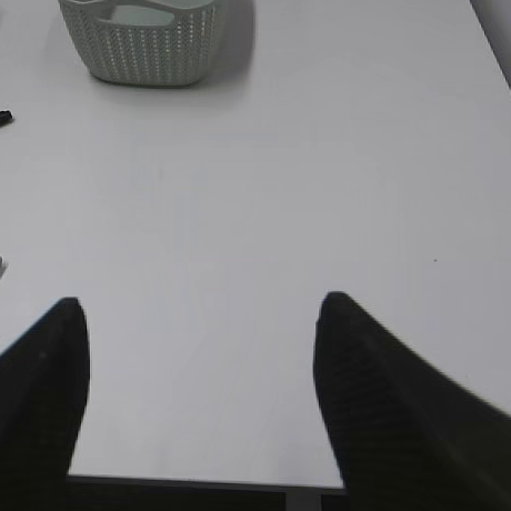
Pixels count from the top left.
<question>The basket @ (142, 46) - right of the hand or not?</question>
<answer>No</answer>
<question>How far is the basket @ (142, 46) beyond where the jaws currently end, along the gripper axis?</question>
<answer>Approx. 40 cm</answer>
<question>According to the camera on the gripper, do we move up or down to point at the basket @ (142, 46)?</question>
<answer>Up</answer>
